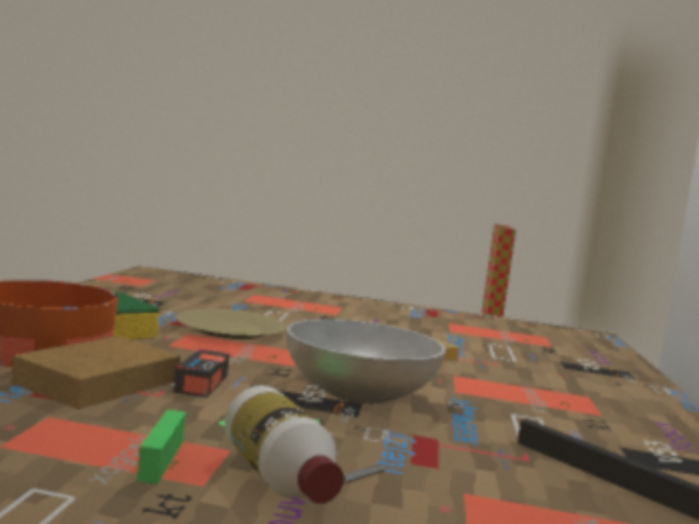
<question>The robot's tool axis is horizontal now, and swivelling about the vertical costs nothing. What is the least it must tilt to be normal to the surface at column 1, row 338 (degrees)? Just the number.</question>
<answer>3</answer>
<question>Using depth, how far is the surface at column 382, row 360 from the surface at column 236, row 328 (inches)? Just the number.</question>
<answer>14</answer>
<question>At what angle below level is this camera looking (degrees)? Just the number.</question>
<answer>7</answer>
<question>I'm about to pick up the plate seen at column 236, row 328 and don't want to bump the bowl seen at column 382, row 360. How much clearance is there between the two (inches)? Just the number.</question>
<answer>5</answer>
